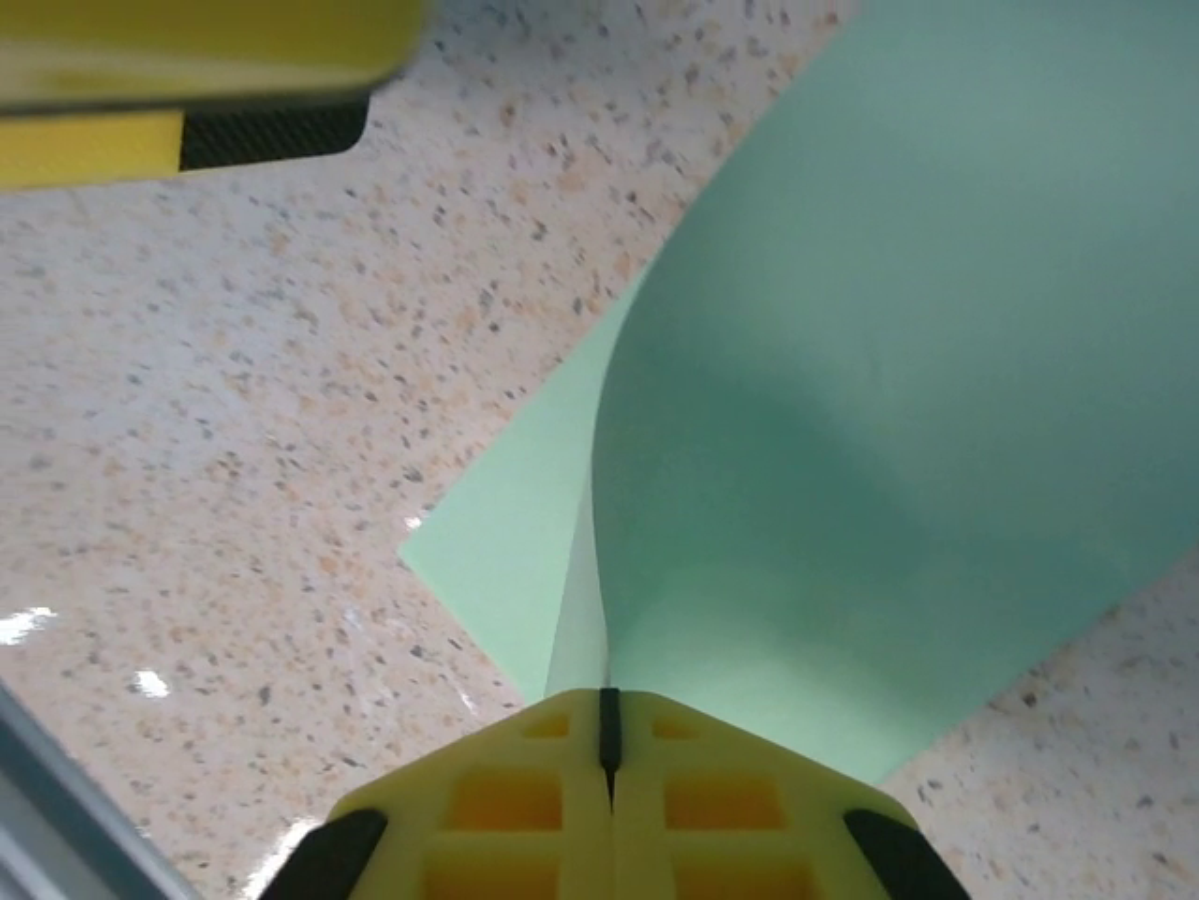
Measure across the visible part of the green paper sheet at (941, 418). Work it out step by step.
Physical size ≈ 9.8 cm
Edge pixels: (692, 209), (1140, 585)
Size in pixels = √((1140 - 692)² + (585 - 209)²) = 585 px
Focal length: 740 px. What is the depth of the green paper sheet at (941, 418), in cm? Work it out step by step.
Distance from the camera = focal length × physical size / size in pixels = 740 × 9.8 / 585 = 12.4 cm
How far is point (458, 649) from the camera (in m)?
0.162
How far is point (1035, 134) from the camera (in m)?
0.116
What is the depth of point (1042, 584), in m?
0.120
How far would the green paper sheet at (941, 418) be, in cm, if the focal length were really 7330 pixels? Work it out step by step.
Distance from the camera = focal length × physical size / size in pixels = 7330 × 9.8 / 585 = 122.8 cm
